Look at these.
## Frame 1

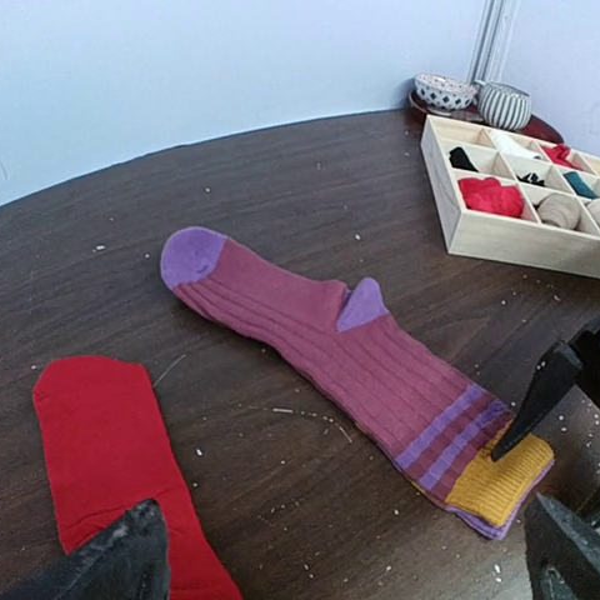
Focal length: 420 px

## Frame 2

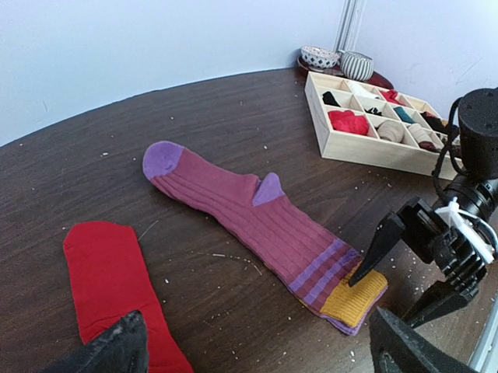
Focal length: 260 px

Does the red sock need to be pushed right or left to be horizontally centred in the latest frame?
Right.

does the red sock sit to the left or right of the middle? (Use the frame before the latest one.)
Left.

